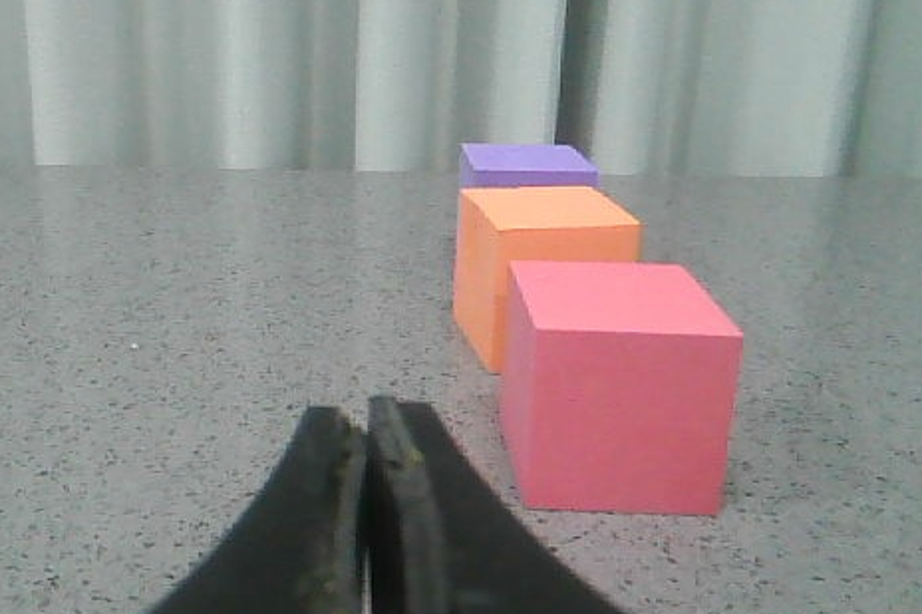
Query: How much is the width of the red-pink cube at (624, 352)?
[A] 7.2 cm
[B] 4.3 cm
Result: A
Query: I need to know which is nearer the camera, the purple cube at (487, 163) or the orange cube at (571, 223).
[A] the orange cube
[B] the purple cube
Result: A
Query: Judging from the image, how far is the purple cube at (487, 163) from the red-pink cube at (624, 352)?
[A] 21.5 cm
[B] 34.1 cm
Result: A
